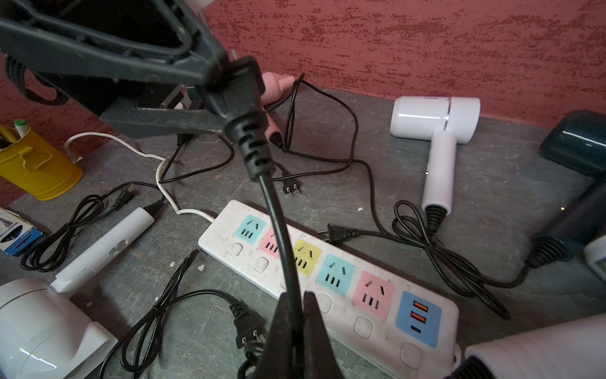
### What's farther from the viewpoint: pixel <295, 304> or pixel <477, 87>? Format: JSON
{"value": "pixel <477, 87>"}

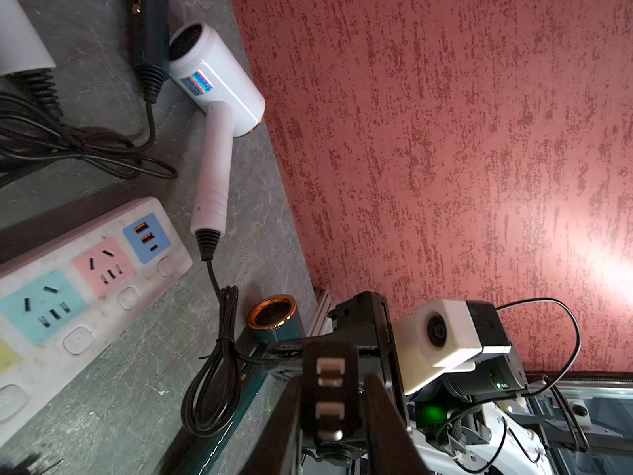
### What's farther from the viewpoint: the black plug @ <329, 386> or pixel <270, 196>? Format: JSON
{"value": "pixel <270, 196>"}

